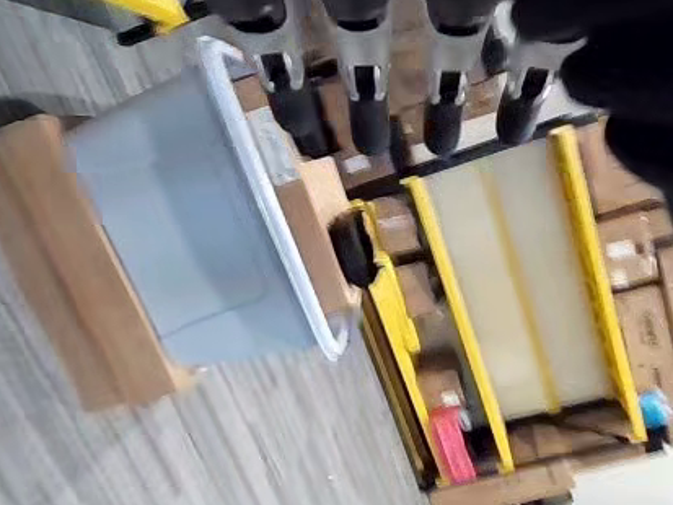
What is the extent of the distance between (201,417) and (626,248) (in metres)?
2.054

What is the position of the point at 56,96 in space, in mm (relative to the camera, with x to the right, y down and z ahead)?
(-543, -303, 1104)

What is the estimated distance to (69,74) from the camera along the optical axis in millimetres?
1158

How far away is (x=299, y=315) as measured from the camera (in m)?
0.831

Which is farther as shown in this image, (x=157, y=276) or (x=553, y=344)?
(x=553, y=344)

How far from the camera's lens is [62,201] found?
0.883 metres

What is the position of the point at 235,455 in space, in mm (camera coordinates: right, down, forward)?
(-253, 521, 1318)

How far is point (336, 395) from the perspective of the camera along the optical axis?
213.4 cm

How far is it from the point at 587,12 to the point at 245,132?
0.768 meters

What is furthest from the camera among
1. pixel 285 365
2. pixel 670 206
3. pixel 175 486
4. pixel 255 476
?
pixel 285 365

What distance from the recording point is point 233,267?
844 millimetres

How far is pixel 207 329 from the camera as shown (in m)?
0.877

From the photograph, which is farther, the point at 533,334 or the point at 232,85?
the point at 533,334

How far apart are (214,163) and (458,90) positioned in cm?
66.4

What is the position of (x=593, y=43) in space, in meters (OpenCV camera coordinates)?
(0.037, -0.030, 0.070)

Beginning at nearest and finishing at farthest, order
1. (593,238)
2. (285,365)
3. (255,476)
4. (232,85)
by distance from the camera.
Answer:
1. (232,85)
2. (255,476)
3. (285,365)
4. (593,238)

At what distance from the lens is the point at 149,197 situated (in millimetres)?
857

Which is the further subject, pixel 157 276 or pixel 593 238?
pixel 593 238

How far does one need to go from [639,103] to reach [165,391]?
0.938 m

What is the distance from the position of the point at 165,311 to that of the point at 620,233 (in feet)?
7.075

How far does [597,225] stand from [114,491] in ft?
7.211

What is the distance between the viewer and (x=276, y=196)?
81.9 centimetres

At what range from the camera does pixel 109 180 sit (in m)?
0.868
